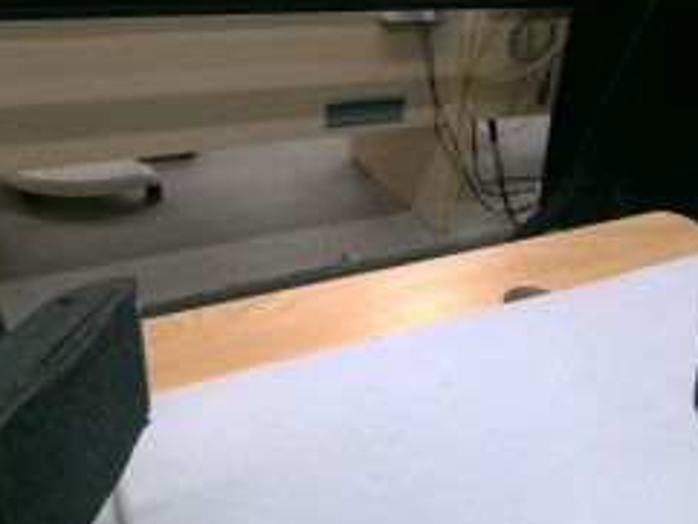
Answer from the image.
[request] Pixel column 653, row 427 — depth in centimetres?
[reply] 34.4
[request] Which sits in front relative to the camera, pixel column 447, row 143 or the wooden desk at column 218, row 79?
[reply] wooden desk at column 218, row 79
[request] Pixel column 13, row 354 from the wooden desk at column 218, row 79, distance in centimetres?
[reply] 135.7
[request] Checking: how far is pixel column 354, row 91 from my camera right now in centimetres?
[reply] 149.3
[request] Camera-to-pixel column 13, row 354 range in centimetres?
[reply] 7.1
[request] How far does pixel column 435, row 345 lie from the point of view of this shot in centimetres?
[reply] 39.2
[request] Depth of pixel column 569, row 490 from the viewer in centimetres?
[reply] 30.4
